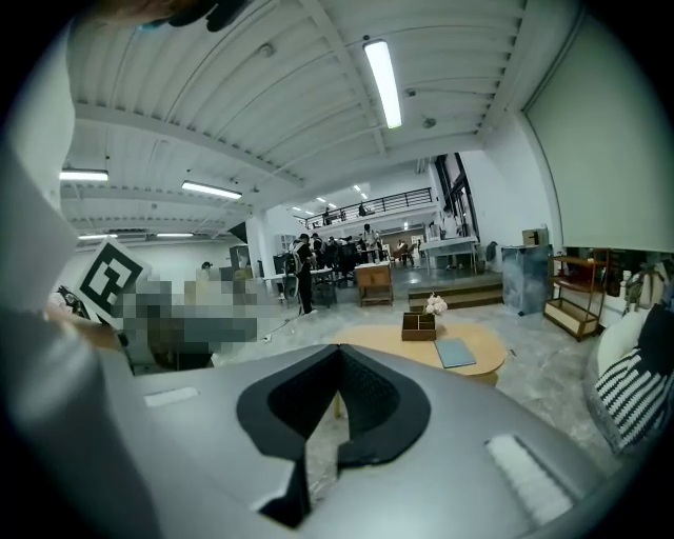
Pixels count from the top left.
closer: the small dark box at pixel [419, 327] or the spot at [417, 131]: The small dark box at pixel [419, 327].
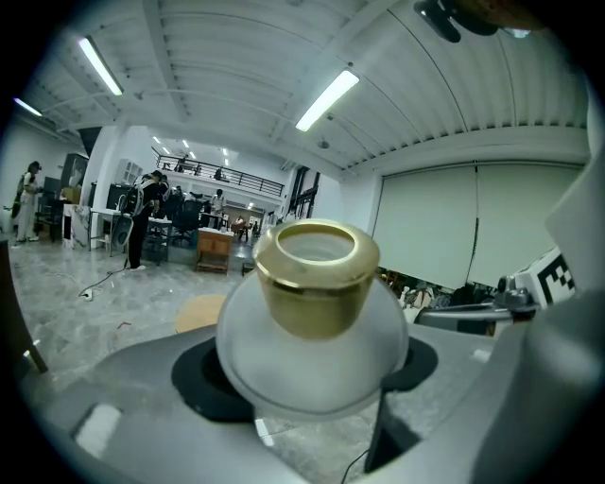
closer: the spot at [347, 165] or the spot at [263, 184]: The spot at [347, 165].
